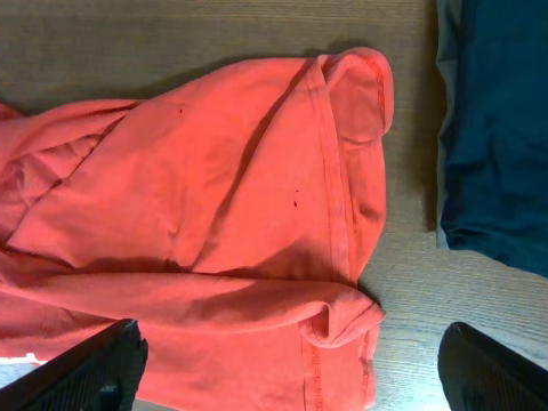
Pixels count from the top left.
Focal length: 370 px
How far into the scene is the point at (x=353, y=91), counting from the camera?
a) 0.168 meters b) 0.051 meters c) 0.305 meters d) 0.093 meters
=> c
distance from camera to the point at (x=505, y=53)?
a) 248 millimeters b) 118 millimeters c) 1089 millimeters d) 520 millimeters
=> a
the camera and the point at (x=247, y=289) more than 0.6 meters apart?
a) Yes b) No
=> b
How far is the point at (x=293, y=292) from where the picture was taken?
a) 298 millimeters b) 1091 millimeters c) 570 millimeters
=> a
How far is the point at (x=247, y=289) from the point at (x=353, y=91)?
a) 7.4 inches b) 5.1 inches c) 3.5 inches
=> a
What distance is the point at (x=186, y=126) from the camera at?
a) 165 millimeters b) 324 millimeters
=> b
